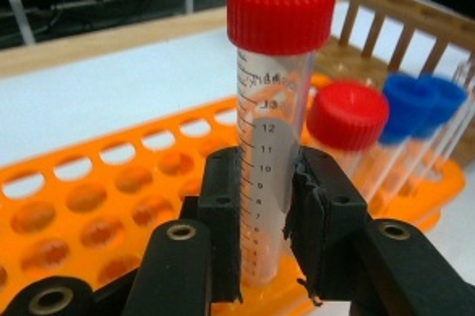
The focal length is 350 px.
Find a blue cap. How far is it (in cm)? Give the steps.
Position in the image: (410, 96)
Opposite edges: (407, 136), (411, 76)
Size in pixels = sqrt((411 - 407)**2 + (136 - 76)**2) = 60 px
True size ~ 1.9 cm
Depth = focal length * true size / size in pixels = 350 * 1.9 / 60 = 11.1 cm
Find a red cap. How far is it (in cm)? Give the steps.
Position in the image: (349, 112)
Opposite edges: (315, 101), (380, 130)
Size in pixels = sqrt((380 - 315)**2 + (130 - 101)**2) = 71 px
True size ~ 1.9 cm
Depth = focal length * true size / size in pixels = 350 * 1.9 / 71 = 9.4 cm
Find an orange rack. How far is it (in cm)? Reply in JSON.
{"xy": [57, 214], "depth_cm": 14.9}
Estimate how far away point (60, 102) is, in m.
0.285
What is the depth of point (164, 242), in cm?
6.9
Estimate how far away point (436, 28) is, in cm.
23.4
